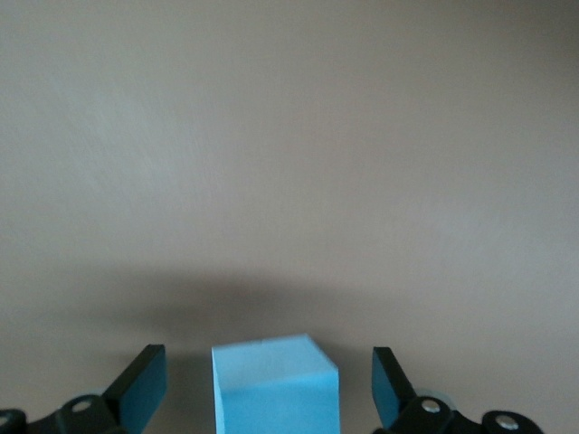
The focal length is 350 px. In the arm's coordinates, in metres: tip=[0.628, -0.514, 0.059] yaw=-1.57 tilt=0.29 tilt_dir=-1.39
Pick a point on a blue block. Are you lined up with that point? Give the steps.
Blue block: pixel (273, 384)
Spot straight below the gripper: (250, 317)
Error right in the picture ~ 0.000 m
Error up in the picture ~ -0.011 m
Picture right, in the arm's axes = (cos(yaw), sin(yaw)) = (cos(-1.57), sin(-1.57)) = (0.001, -1.000)
Picture up, in the arm's axes = (-sin(yaw), cos(yaw)) = (1.000, 0.001)
Move = error right * picture right + error up * picture up = 0.000 * (0.001, -1.000) + (-0.011) * (1.000, 0.001) = (-0.011, 0.000) m
Goal = tip + move = (0.628, -0.514) + (-0.011, 0.000) = (0.617, -0.514) m
Distance to move = sqrt((-0.011)**2 + 0.000**2) = 0.011 m
Lined up (within 0.02 m)? 0.011 < 0.02, so yes
